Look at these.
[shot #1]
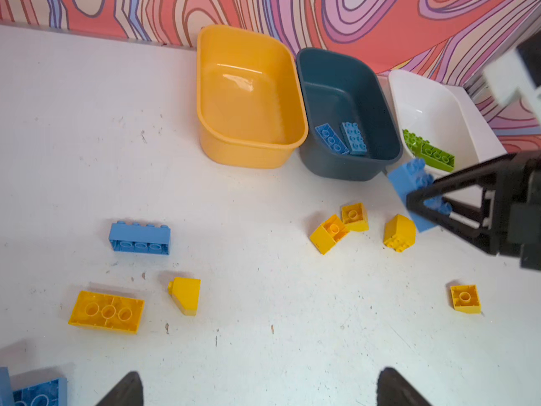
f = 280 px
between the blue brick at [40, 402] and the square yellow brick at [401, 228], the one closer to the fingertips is the blue brick.
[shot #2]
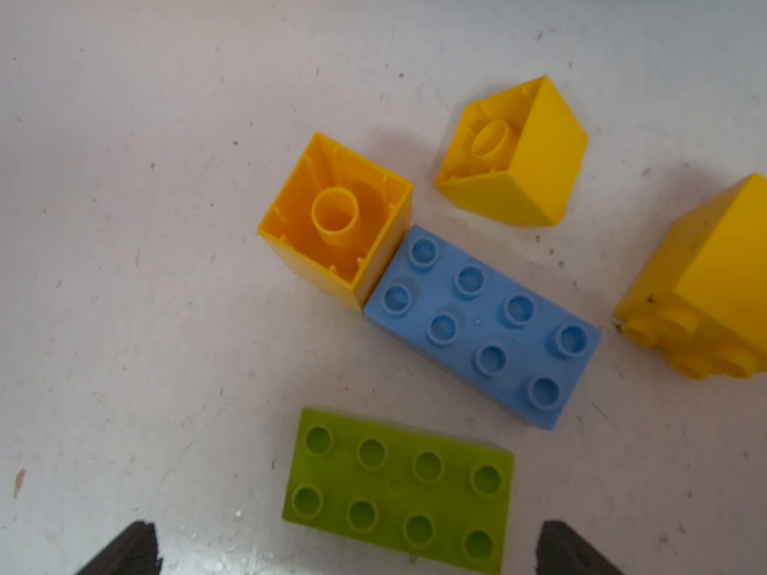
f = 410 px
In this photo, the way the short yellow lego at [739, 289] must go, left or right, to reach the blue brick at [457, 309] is left.
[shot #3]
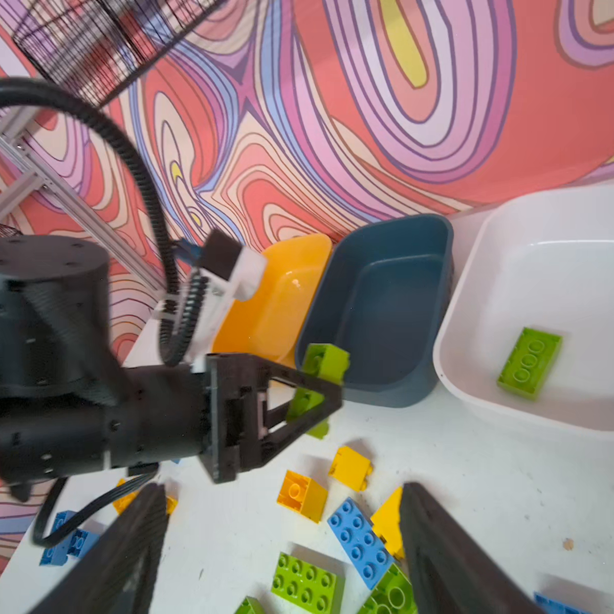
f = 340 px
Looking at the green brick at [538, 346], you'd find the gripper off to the left in this shot.
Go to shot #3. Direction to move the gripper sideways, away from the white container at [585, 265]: left.
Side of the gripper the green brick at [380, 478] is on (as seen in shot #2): right
